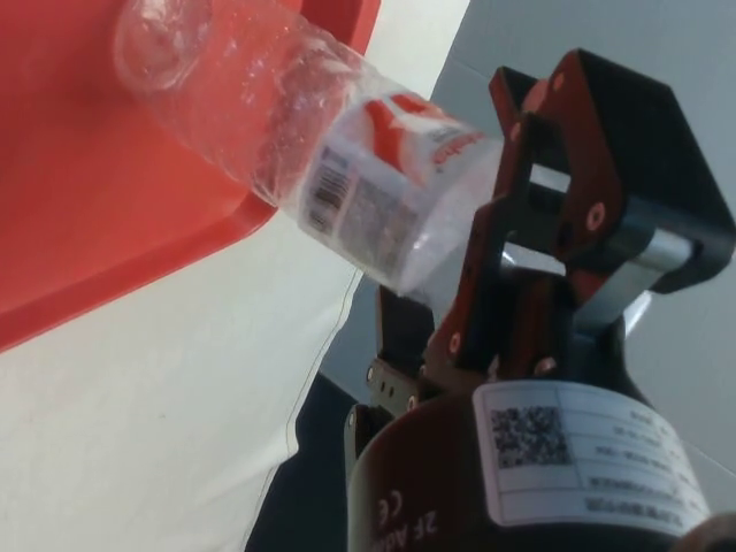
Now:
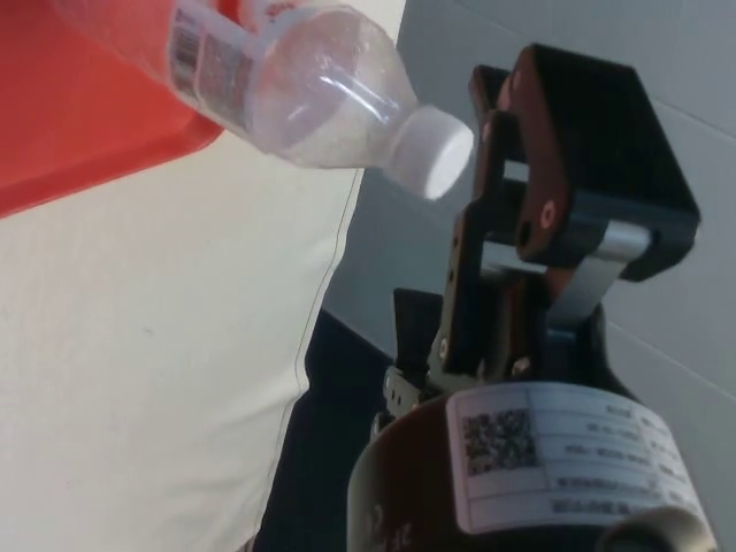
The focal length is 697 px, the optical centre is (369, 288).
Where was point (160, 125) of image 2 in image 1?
[212, 213]
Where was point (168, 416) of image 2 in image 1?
[164, 495]
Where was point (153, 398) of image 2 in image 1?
[154, 479]
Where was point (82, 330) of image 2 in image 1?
[101, 422]
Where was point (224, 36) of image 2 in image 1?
[381, 182]
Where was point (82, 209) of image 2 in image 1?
[124, 302]
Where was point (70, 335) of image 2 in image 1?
[90, 428]
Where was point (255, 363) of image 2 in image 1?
[251, 432]
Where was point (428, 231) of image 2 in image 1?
hidden
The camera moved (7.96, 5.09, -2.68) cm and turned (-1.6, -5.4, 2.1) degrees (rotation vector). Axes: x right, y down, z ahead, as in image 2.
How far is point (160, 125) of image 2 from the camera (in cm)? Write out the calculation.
Match in image 1: (212, 213)
Lens distortion: small
Corrected for the turn = (212, 213) rotated by (1.6, 5.4, -2.1) degrees = (276, 199)
Disparity in x = 276 - 160 = 116 px
Pixels from centre = 276 - 369 = -93 px
Depth = (focal length * move right - pixels from centre * move ahead) / disparity = (697 * 7.96 - (-93) * (-2.68)) / 116 = (5548.12 - 249.24) / 116 = 5298.88 / 116 = 45.7 cm
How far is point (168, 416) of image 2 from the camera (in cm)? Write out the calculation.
Match in image 1: (164, 495)
Lens distortion: small
Corrected for the turn = (164, 495) rotated by (1.6, 5.4, -2.1) degrees = (242, 476)
Disparity in x = 242 - 168 = 74 px
Pixels from centre = 242 - 369 = -127 px
Depth = (focal length * move right - pixels from centre * move ahead) / disparity = (697 * 7.96 - (-127) * (-2.68)) / 74 = (5548.12 - 340.36) / 74 = 5207.76 / 74 = 70.4 cm
